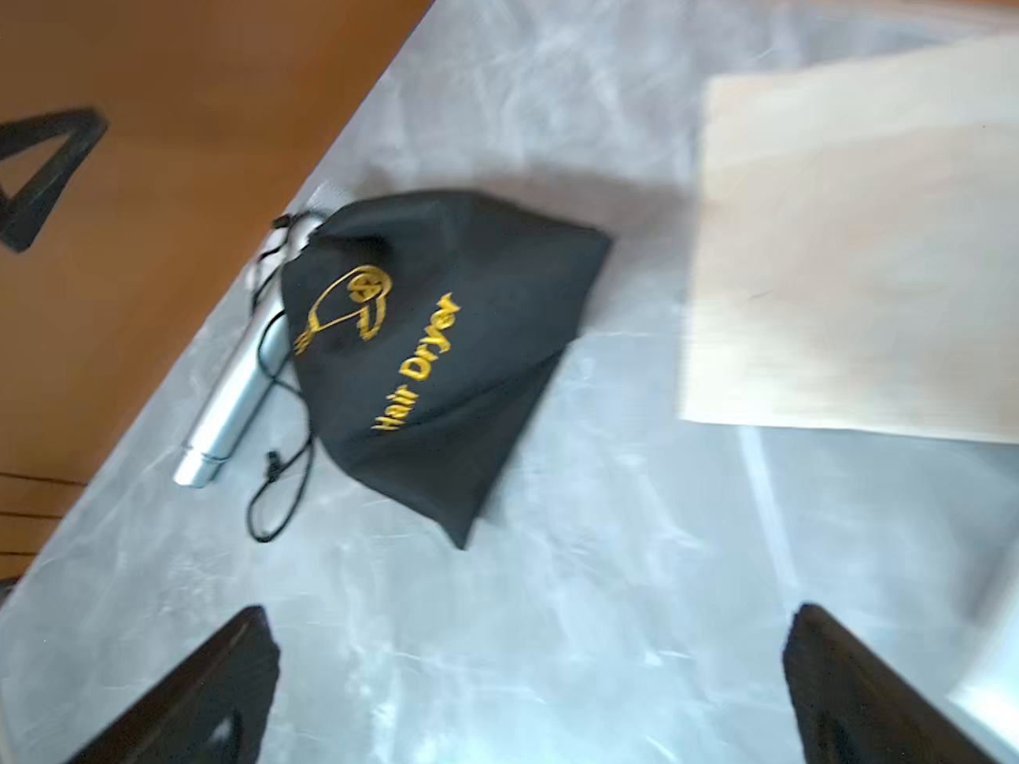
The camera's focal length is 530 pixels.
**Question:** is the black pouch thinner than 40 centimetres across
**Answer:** Yes

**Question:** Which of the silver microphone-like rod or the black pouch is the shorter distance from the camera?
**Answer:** The black pouch

